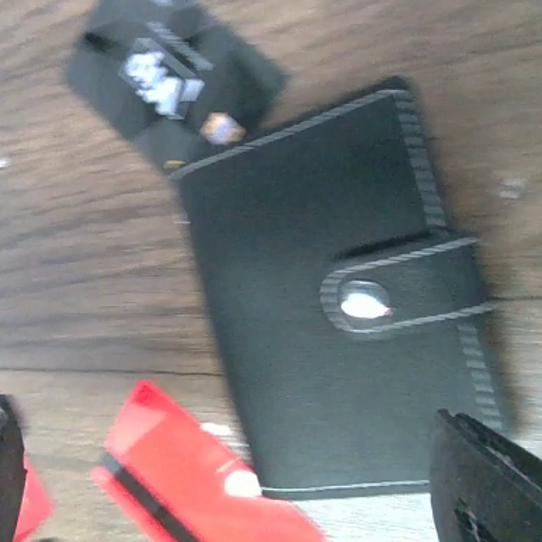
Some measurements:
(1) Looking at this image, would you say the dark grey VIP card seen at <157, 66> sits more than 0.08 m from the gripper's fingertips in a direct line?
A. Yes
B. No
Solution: A. Yes
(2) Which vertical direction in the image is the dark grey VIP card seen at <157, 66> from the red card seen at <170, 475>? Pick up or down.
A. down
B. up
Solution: B. up
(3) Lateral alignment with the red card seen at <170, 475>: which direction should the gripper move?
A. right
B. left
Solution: B. left
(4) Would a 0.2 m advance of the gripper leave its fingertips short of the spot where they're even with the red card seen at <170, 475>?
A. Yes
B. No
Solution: B. No
